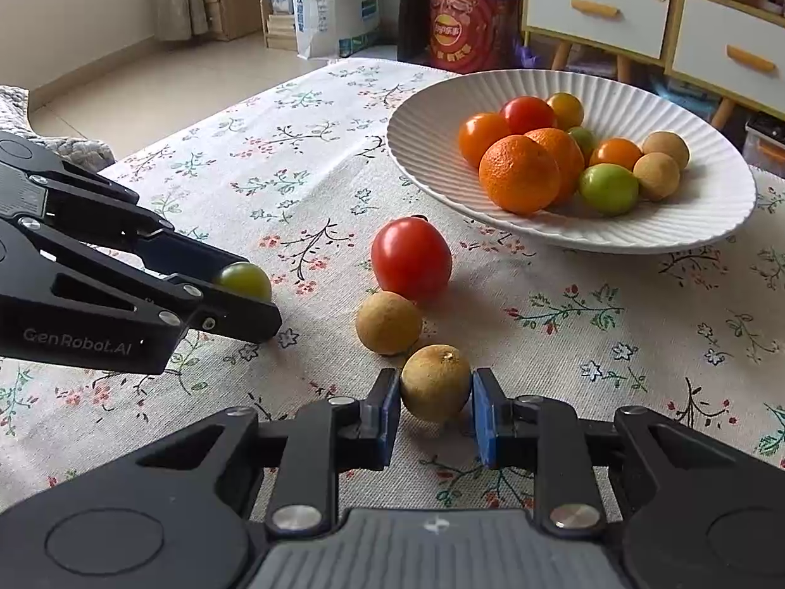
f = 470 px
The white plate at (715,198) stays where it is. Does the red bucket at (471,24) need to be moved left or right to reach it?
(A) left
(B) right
B
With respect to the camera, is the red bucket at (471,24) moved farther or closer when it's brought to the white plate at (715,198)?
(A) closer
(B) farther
A
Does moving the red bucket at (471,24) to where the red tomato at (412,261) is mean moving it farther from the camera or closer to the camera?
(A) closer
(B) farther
A
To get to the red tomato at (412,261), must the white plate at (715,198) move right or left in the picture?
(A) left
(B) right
A
